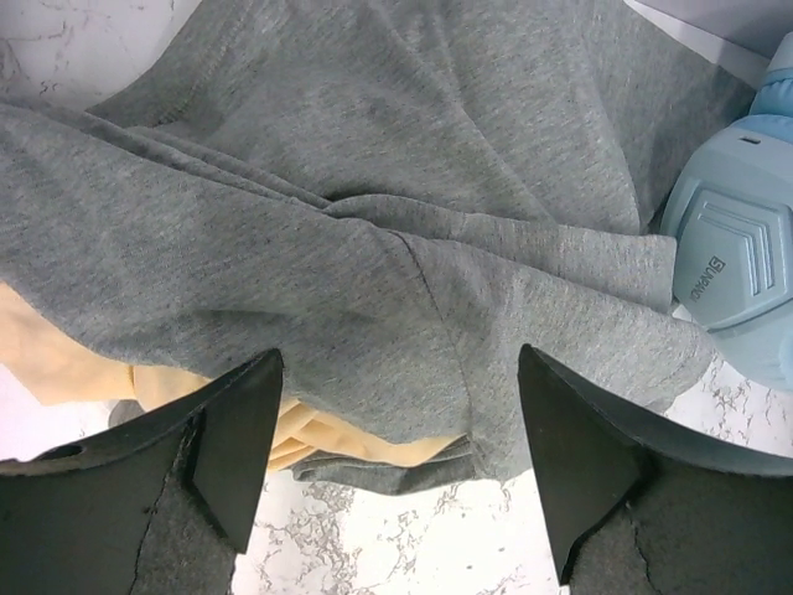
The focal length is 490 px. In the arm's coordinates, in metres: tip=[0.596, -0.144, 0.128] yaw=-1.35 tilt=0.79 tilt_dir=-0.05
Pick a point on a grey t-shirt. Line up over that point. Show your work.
Grey t-shirt: pixel (392, 192)
Spot straight below the gripper: (388, 350)
Error right in the picture ~ 0.006 m
Error up in the picture ~ 0.054 m
Picture right, in the arm's axes = (cos(yaw), sin(yaw)) = (cos(-1.35), sin(-1.35)) = (0.219, -0.976)
Picture up, in the arm's axes = (-sin(yaw), cos(yaw)) = (0.976, 0.219)
Move = error right * picture right + error up * picture up = 0.006 * (0.219, -0.976) + 0.054 * (0.976, 0.219) = (0.054, 0.006) m
Goal = tip + move = (0.596, -0.144) + (0.054, 0.006) = (0.650, -0.138) m
Length of the move = sqrt(0.054**2 + 0.006**2) = 0.054 m
Lined up to begin with (within 0.02 m)? 0.054 >= 0.02, so no
